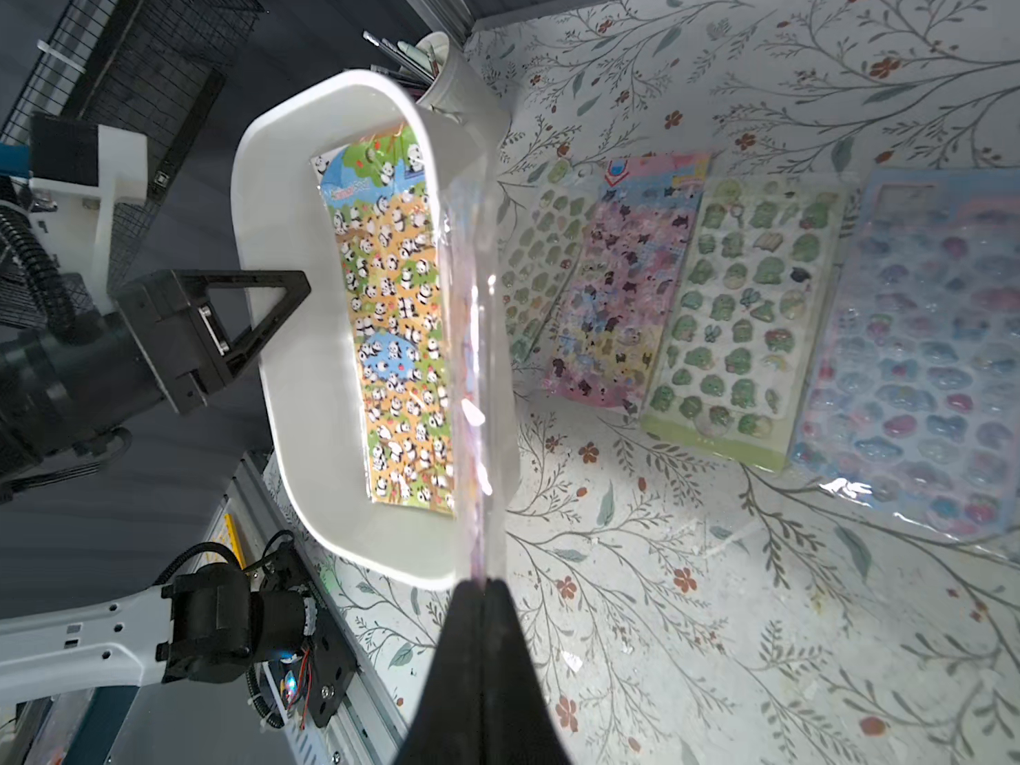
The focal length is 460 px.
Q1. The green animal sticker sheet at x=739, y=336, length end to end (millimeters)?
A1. 198 mm end to end.

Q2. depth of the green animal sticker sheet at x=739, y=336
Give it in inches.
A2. 13.0 in.

